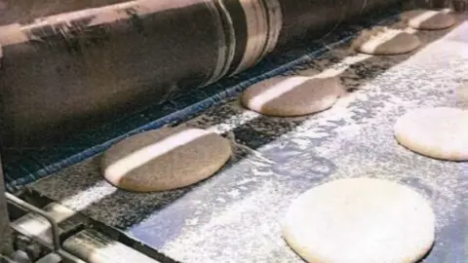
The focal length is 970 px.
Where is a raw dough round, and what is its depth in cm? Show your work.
Location: (165, 159)
Edges: (102, 169), (230, 149)
Apparent size = √((230 − 102)² + (169 − 149)²) = 130 px
Physical size ≈ 19.5 cm
Depth = focal length × physical size / apparent size = 970 × 19.5 / 130 = 145.5 cm
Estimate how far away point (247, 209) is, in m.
1.356
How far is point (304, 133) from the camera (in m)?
1.570
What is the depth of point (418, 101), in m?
1.684
